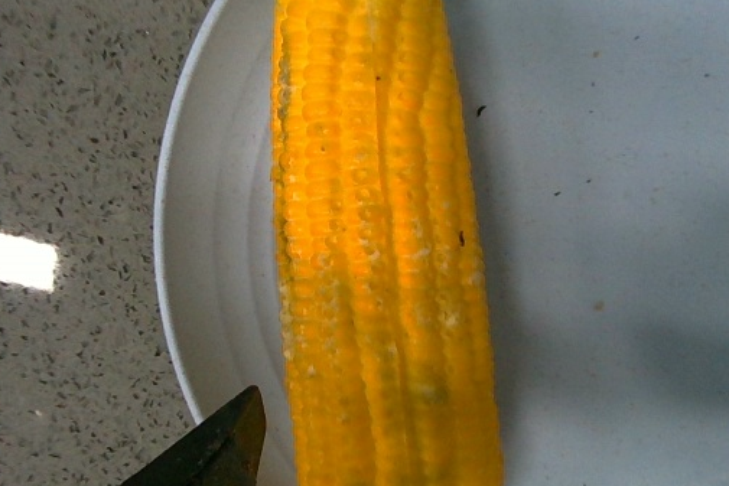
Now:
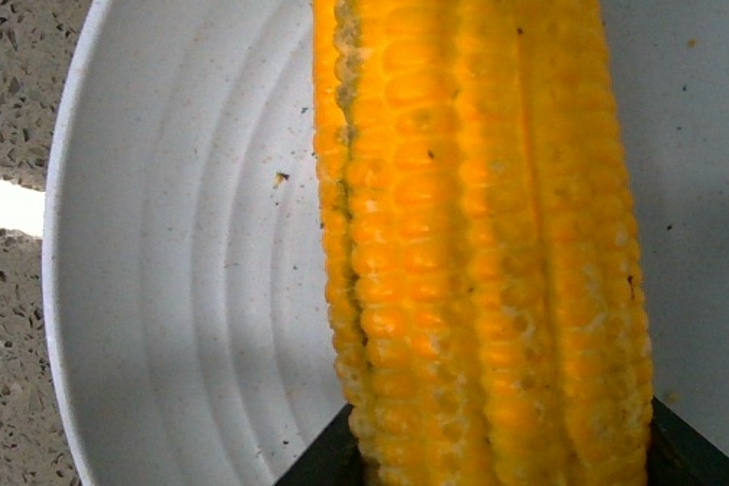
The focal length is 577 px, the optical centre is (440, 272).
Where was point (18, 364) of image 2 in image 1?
[110, 304]
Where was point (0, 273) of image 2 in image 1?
[101, 235]
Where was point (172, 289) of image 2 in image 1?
[238, 226]
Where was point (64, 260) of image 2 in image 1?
[169, 200]
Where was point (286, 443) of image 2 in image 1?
hidden
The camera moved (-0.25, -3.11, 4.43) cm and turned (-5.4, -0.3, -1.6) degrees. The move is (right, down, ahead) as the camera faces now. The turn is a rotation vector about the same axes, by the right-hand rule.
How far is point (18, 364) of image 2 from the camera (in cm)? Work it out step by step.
Match in image 1: (110, 304)
Lens distortion: small
Without the rotation = (110, 304) rotated by (5.4, 0.3, 1.6) degrees = (114, 240)
Parallax in y = 240 − 364 = -124 px
Pixels from centre = 240 − 272 = -32 px
Depth = (focal length × move down − pixels from centre × move ahead) / parallax = (577 × (-3.11) − (-32) × 4.43) / (-124) = (-1794.47 − (-141.76)) / (-124) = -1652.71 / (-124) = 13.3 cm
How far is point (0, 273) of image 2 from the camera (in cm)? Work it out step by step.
Match in image 1: (101, 235)
Lens distortion: small
Without the rotation = (101, 235) rotated by (5.4, 0.3, 1.6) degrees = (103, 171)
Parallax in x = 103 − 0 = 103 px
Pixels from centre = 103 − 440 = -337 px
Depth = (focal length × move right − pixels from centre × move ahead) / parallax = (577 × (-0.25) − (-337) × 4.43) / 103 = (-144.25 − (-1492.91)) / 103 = 1348.66 / 103 = 13.1 cm
